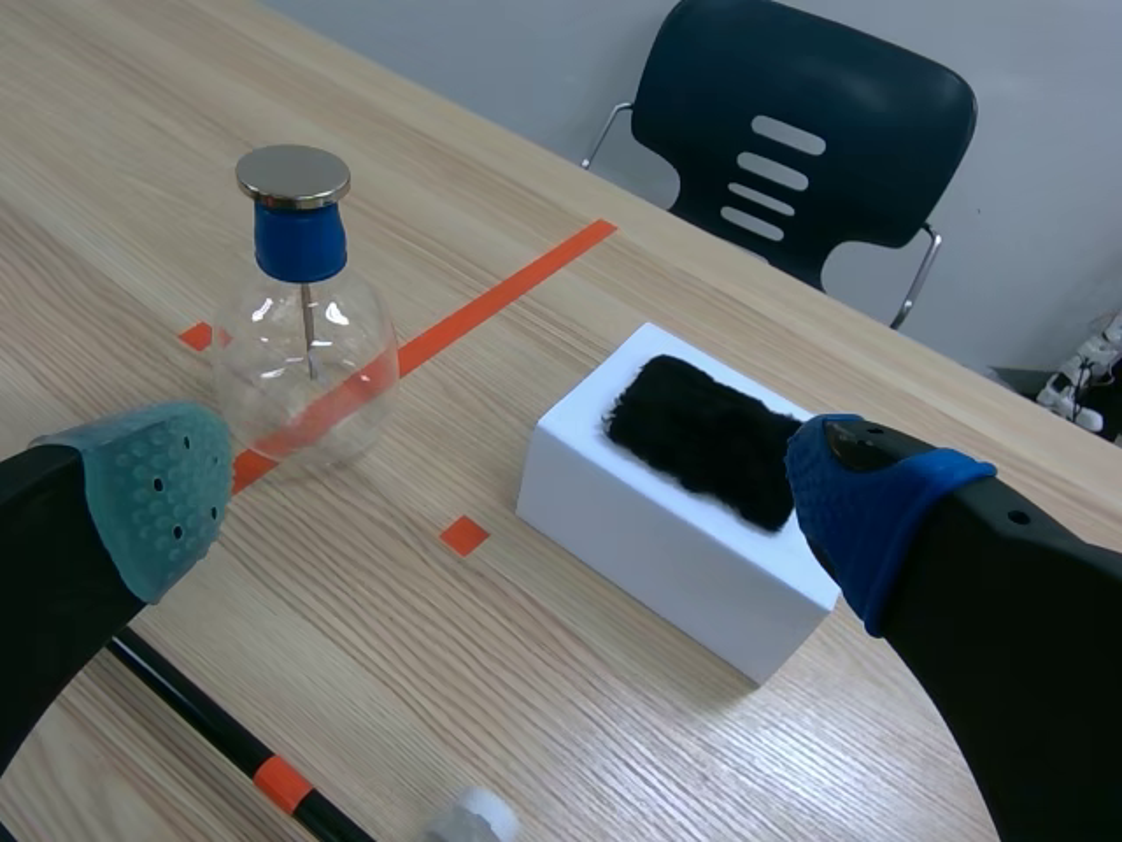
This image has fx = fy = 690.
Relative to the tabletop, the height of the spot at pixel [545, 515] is 18 mm.
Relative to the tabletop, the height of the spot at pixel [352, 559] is 0 mm.
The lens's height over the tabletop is 321 mm.
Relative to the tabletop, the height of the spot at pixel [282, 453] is 18 mm.
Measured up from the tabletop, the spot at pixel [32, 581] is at 240 mm.
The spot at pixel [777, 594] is 71 mm above the tabletop.
